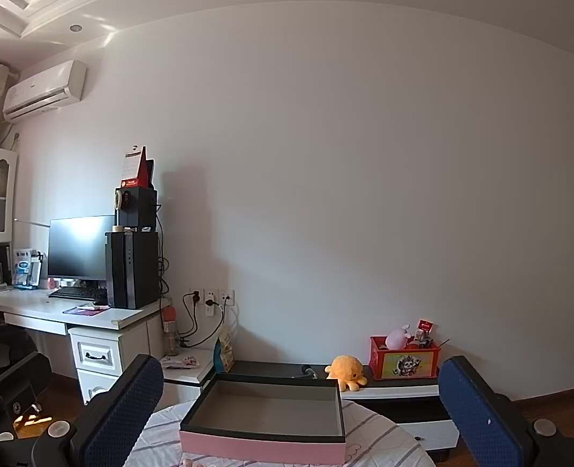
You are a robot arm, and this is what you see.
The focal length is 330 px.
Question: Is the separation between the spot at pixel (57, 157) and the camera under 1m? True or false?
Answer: false

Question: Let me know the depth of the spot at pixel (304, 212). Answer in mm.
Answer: ~1718mm

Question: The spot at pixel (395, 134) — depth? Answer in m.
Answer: ~1.700m

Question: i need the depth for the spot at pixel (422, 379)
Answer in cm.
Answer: ~139.8cm

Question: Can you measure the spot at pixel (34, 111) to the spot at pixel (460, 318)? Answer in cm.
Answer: ~325.6cm

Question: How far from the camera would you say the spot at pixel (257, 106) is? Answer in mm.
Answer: ~1766mm

